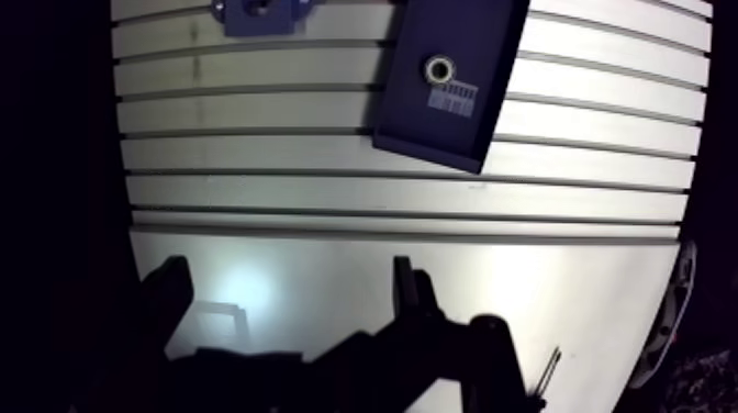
depth to the spot at pixel <315, 88> (m): 0.461
less depth (the spot at pixel <275, 322> vs the spot at pixel <713, 289>): spot at pixel <275, 322>
Distance (the spot at pixel <677, 292>, the spot at pixel <574, 283>) (m): 0.202
